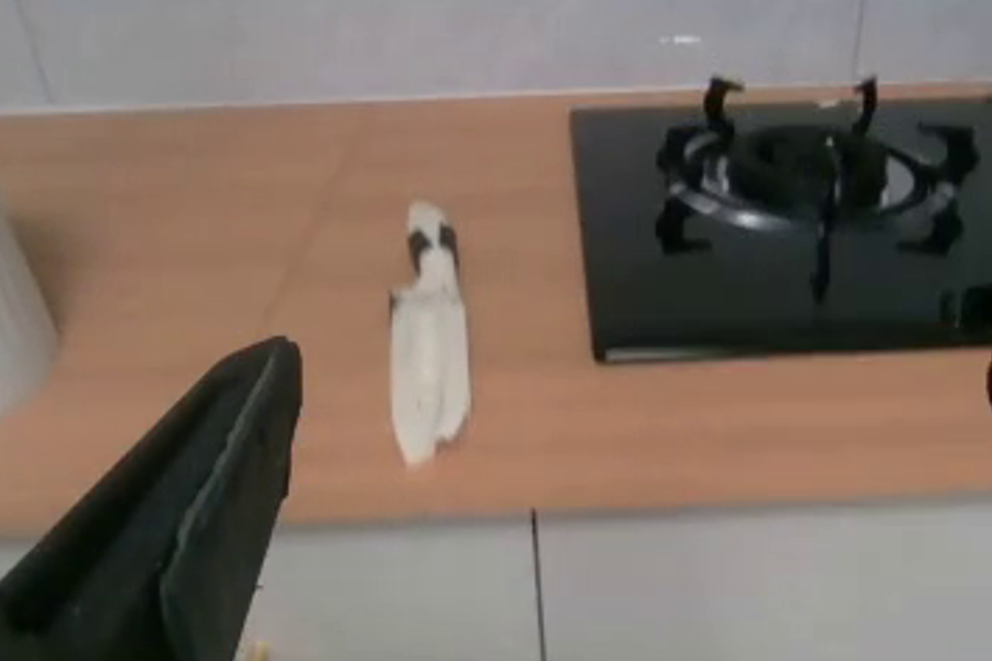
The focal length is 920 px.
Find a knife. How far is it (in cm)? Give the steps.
Location: (427, 362)
Endpoints: (390, 333), (466, 333)
Size in the image = 466 - 390 = 76 px
Real size ≈ 4.2 cm
Distance = focal length × real size / size in the image = 920 × 4.2 / 76 = 50.8 cm
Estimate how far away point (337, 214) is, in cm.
65.4
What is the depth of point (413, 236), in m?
0.595
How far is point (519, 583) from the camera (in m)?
0.513
